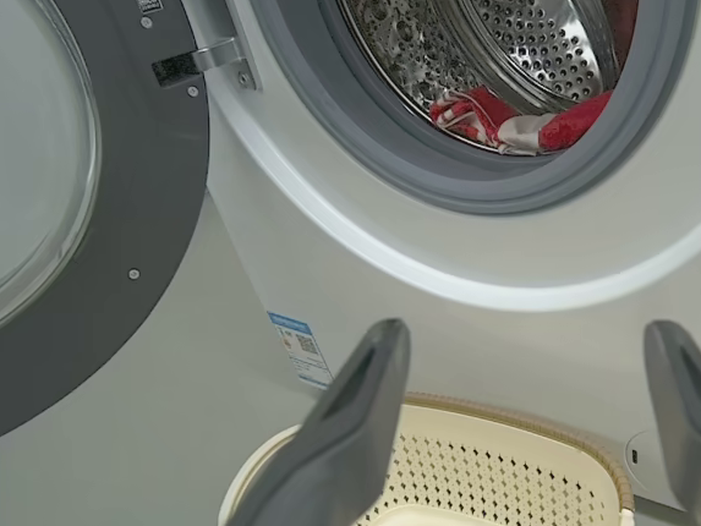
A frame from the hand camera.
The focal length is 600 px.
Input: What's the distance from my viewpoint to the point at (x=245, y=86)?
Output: 51.6 centimeters.
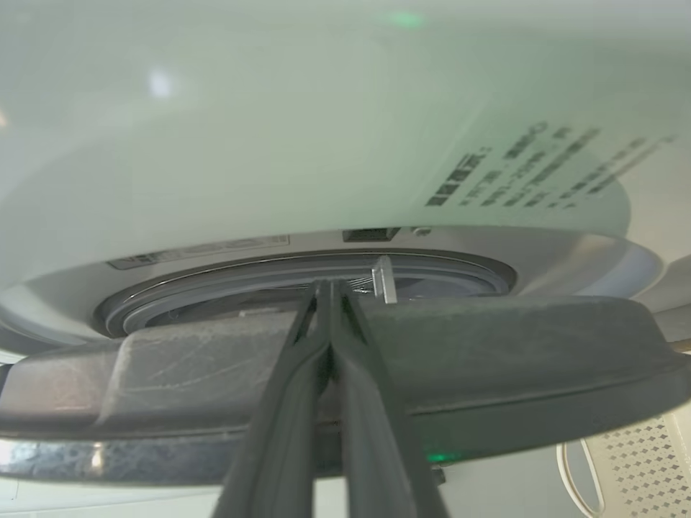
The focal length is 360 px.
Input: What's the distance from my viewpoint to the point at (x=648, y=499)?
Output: 41.7 centimeters.
